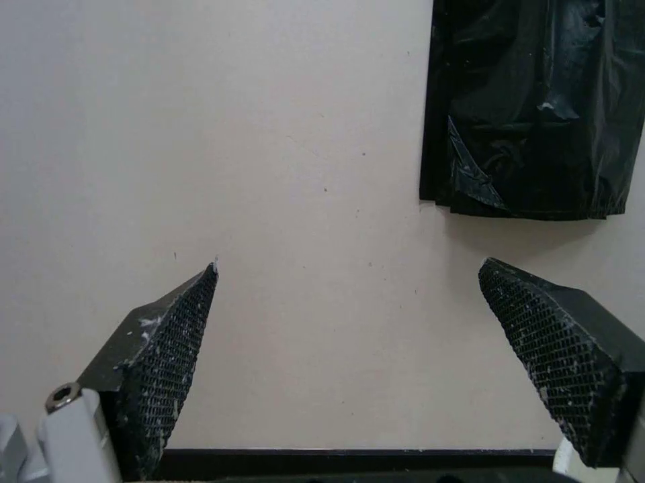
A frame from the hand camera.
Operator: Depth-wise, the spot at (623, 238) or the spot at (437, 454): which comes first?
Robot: the spot at (623, 238)
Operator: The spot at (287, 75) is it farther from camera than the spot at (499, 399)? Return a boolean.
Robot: false
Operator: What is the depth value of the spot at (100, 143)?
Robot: 528 millimetres
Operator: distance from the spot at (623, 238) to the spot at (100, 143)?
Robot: 833 millimetres
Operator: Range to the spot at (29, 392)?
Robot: 637 millimetres
